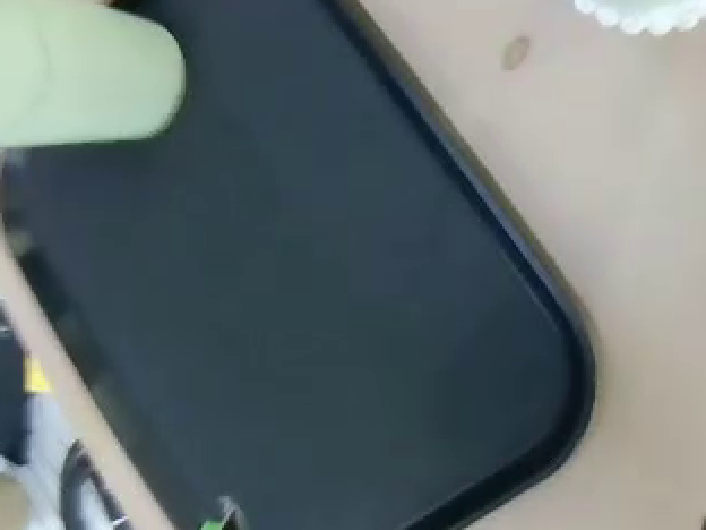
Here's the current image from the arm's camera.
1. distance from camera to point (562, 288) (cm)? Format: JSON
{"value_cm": 34.5}
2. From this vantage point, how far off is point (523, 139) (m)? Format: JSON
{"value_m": 0.358}
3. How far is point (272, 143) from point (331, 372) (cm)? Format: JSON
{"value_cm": 11.8}
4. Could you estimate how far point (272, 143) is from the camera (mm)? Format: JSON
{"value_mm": 409}
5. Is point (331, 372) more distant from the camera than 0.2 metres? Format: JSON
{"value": true}
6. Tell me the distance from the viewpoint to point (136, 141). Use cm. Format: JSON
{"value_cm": 45.2}
